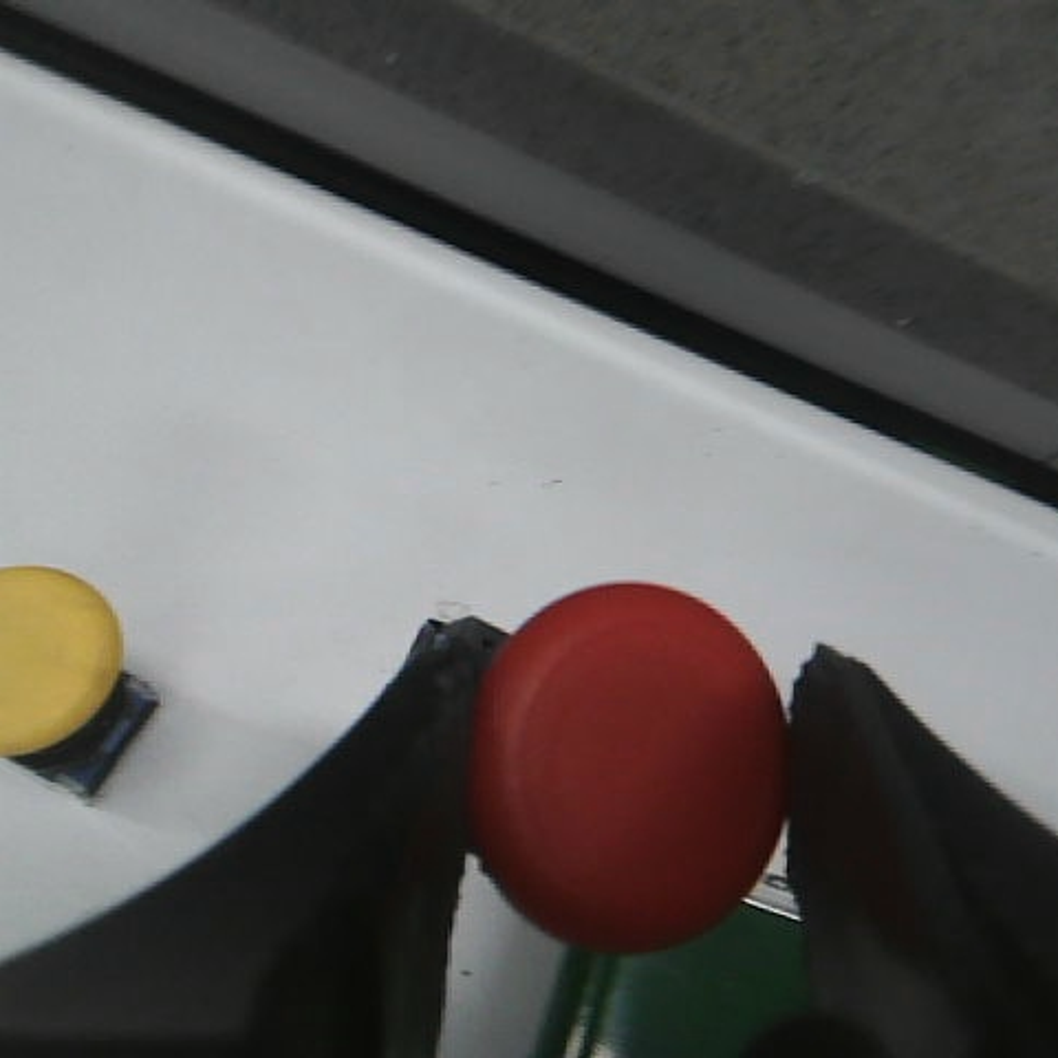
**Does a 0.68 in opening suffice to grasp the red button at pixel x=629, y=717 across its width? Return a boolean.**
False

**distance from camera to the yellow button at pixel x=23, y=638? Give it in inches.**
~8.5 in.

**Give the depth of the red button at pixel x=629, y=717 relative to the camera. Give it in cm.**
~11.5 cm.

